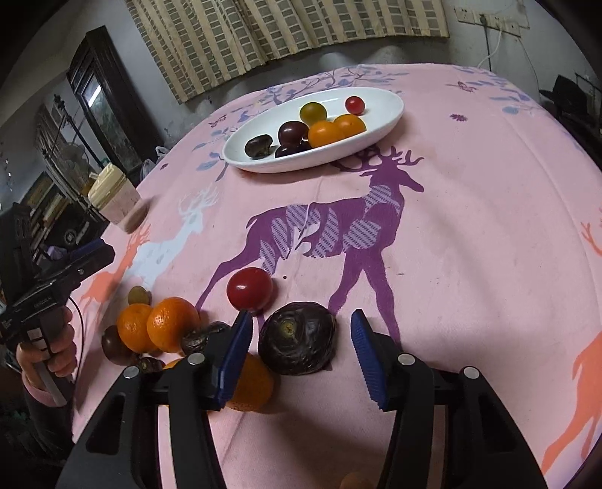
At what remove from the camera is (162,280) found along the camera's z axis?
0.720ft

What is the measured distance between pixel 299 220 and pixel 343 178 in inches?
2.41

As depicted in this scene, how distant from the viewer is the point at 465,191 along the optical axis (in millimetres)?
152

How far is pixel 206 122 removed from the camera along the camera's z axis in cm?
58.1

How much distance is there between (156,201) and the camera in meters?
0.36

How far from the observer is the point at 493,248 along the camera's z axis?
0.12 meters

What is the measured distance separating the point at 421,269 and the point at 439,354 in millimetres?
55

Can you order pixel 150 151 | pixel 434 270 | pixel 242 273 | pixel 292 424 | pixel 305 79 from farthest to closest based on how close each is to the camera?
pixel 150 151 > pixel 305 79 > pixel 242 273 > pixel 434 270 > pixel 292 424

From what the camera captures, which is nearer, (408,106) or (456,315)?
(456,315)

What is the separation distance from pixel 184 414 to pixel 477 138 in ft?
1.06

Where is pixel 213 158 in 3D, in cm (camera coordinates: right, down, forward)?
(-16.0, -17.6, 37.0)

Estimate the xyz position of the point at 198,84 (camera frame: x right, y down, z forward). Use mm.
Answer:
(-541, -895, 871)

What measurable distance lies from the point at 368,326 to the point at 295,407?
0.205 feet

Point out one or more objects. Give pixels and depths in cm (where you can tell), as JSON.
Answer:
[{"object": "red tomato", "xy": [248, 288], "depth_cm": 14.4}, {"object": "white oval plate", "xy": [380, 112], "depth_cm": 26.2}, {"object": "dark purple fruit", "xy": [297, 342], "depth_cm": 11.4}, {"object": "cream lid", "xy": [110, 193], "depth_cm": 27.5}, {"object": "dark cabinet", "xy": [101, 98]}]

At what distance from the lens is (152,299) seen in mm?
207

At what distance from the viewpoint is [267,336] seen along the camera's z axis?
12.1 cm

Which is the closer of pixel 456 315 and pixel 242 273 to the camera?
pixel 456 315

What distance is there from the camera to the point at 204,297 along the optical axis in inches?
7.25
